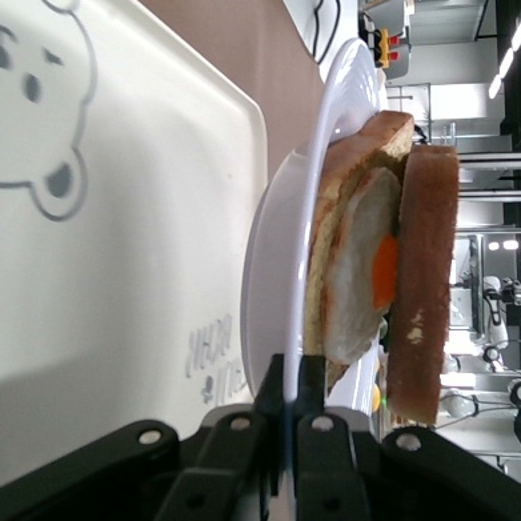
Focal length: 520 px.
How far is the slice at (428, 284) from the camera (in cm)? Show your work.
True span ≈ 1.6 cm
Endpoints: (397, 281), (448, 286)
Span in pixels = √((448 - 397)² + (286 - 281)²) = 51 px
Distance from the camera = focal length · true span / span in pixels = 520 · 1.6 / 51 = 16.3 cm
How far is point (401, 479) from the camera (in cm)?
10.6
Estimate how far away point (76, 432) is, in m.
0.225
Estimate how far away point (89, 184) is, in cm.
23.7
